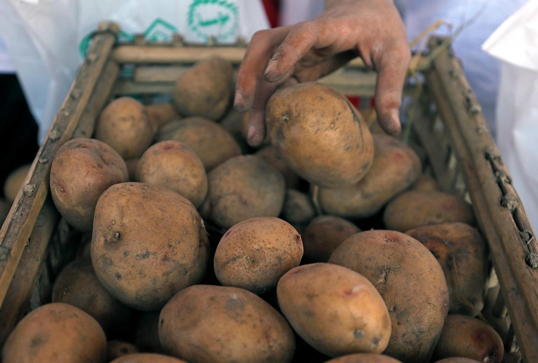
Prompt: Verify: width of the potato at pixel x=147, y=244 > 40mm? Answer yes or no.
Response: yes

